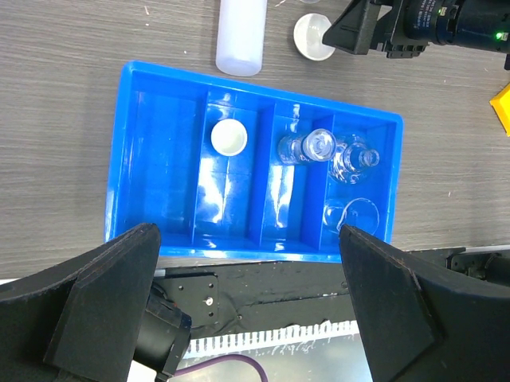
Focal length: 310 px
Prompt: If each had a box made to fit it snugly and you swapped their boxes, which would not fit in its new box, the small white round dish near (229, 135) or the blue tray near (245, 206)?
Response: The blue tray.

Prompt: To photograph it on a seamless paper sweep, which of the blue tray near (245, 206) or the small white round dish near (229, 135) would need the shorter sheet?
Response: The small white round dish.

